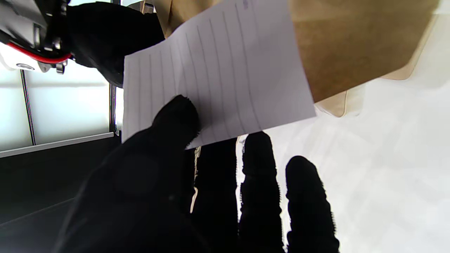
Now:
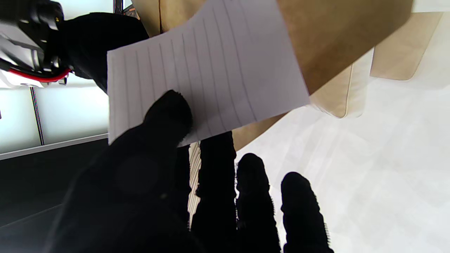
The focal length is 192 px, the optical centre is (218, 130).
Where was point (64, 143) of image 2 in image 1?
[57, 143]
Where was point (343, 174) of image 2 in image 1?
[341, 173]
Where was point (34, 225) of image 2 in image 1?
[24, 227]
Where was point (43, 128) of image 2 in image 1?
[35, 127]
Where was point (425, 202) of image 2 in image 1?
[423, 200]
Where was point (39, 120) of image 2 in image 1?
[31, 118]
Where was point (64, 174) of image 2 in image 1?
[56, 174]
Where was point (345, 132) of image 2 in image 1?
[343, 131]
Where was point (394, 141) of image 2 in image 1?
[392, 140]
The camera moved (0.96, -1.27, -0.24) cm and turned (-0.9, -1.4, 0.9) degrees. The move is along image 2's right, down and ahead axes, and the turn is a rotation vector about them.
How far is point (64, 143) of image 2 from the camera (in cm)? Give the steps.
Match in image 1: (57, 143)
Lens distortion: small
With the camera's turn undone = (57, 143) rotated by (0.9, 1.4, -0.9) degrees = (65, 142)
Parallax in x = 65 − 64 = 1 px, too small to triangulate
Depth by eye ≈ 308.4 cm
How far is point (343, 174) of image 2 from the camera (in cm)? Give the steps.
Match in image 1: (341, 173)
Lens distortion: small
With the camera's turn undone = (341, 173) rotated by (0.9, 1.4, -0.9) degrees = (348, 169)
Parallax in x = 348 − 343 = 5 px, too small to triangulate
Depth by eye ≈ 41.8 cm
